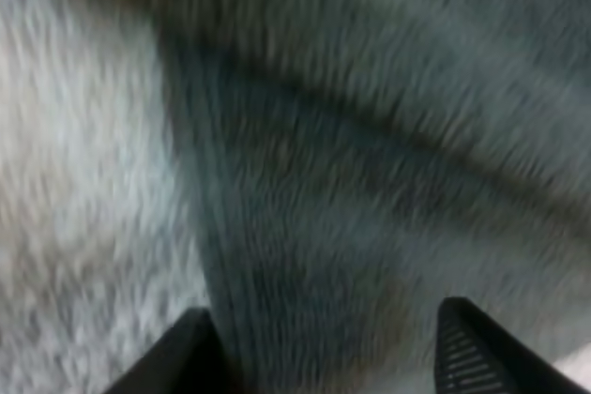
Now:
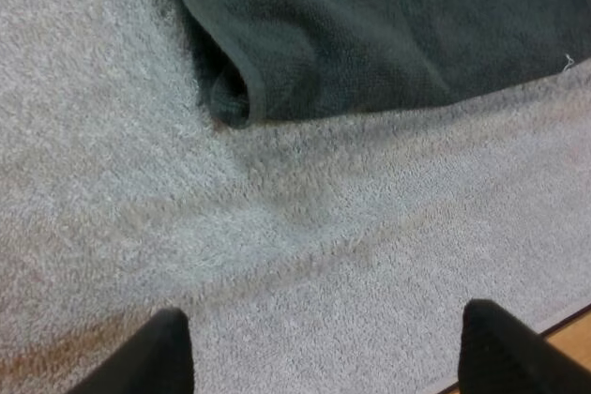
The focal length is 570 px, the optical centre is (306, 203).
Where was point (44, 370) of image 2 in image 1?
out of view
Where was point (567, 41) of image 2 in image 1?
out of view
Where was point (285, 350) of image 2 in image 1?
out of view
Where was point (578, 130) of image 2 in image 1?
out of view
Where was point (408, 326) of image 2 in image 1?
out of view
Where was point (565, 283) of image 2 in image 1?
out of view
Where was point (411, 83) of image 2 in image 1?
out of view
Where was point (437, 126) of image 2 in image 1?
out of view
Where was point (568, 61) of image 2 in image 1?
out of view
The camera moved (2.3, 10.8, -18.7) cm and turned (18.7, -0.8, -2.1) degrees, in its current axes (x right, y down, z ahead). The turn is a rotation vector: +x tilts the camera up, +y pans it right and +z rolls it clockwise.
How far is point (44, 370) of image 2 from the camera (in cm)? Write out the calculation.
Match in image 1: out of view, so can't triangulate
Depth by eye ≈ 24.2 cm
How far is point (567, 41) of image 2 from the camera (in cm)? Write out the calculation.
Match in image 1: out of view, so can't triangulate
Depth by eye ≈ 40.5 cm
